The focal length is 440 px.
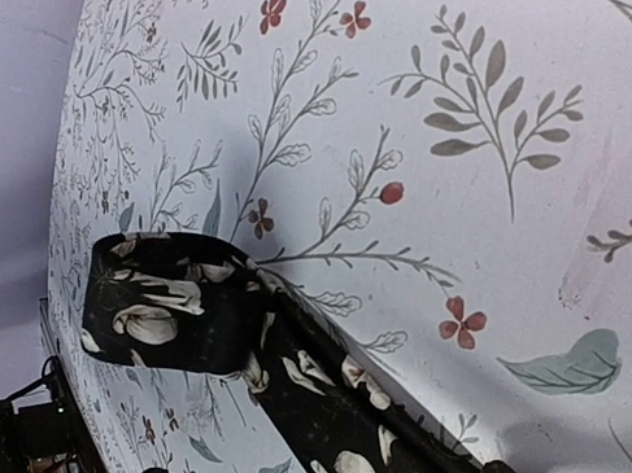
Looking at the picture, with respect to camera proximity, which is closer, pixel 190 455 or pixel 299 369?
pixel 299 369

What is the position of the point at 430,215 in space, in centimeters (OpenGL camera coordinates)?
(2.8, 0.5, -10.8)

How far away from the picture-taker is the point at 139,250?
5.52 inches

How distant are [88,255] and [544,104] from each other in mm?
352

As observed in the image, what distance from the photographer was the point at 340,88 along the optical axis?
0.129 m

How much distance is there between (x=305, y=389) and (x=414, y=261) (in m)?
0.053

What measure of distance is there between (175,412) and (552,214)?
0.210 meters

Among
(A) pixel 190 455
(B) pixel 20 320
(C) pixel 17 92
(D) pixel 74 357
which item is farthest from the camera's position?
(B) pixel 20 320

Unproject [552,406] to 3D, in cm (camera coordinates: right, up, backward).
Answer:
(5.2, -3.7, -8.3)

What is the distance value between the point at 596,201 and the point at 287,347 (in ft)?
0.316

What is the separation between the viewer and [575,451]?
0.078 meters

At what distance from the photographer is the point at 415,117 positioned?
0.110m

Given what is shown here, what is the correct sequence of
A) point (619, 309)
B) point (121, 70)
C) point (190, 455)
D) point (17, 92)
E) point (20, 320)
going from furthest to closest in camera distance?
1. point (20, 320)
2. point (17, 92)
3. point (121, 70)
4. point (190, 455)
5. point (619, 309)

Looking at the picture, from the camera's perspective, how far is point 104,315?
128mm

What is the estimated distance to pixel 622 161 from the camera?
7.3 cm

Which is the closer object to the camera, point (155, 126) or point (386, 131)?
point (386, 131)

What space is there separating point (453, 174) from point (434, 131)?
0.012 meters

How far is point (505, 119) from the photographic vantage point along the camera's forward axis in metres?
0.092

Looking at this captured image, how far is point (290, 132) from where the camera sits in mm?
146

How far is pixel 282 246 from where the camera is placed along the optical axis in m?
0.150

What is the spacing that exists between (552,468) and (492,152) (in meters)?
0.074

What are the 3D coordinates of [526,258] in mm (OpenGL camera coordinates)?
(46, -4, -89)

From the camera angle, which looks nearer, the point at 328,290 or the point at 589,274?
the point at 589,274
